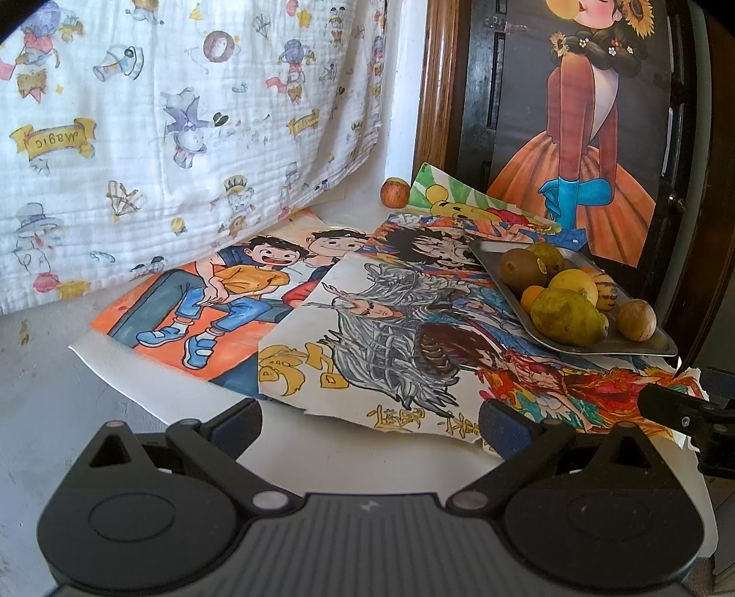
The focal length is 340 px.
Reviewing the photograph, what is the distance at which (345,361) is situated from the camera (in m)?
0.22

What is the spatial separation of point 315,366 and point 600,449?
17.4 cm

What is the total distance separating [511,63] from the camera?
2.387 feet

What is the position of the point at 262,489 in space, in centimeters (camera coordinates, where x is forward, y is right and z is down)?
(6.2, -2.2, 3.5)

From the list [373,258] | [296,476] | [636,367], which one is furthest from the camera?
[373,258]

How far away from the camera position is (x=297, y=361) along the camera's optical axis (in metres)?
0.22

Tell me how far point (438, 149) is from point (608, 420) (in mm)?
718

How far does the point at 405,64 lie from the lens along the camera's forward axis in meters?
0.65

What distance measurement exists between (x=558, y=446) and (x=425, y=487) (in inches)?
3.61

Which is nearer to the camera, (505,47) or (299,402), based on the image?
(299,402)

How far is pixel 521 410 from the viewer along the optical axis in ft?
0.66

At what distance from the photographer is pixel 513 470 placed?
0.225ft

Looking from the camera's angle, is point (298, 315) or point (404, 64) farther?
point (404, 64)

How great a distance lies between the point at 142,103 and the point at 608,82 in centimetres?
116.8

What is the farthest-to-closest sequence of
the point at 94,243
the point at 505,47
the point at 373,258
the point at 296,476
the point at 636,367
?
1. the point at 505,47
2. the point at 373,258
3. the point at 636,367
4. the point at 94,243
5. the point at 296,476

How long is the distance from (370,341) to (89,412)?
208 mm

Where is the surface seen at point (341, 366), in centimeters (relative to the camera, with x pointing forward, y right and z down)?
(21.8, -1.8, 3.0)

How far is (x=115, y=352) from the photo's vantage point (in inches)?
8.01

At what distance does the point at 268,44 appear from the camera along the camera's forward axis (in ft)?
0.89

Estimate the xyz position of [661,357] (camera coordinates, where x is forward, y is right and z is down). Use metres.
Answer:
(0.270, 0.320, 0.041)

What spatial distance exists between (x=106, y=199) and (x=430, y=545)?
28.8 cm

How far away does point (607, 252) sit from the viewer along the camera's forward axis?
92.4cm

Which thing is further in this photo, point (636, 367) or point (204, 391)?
point (636, 367)
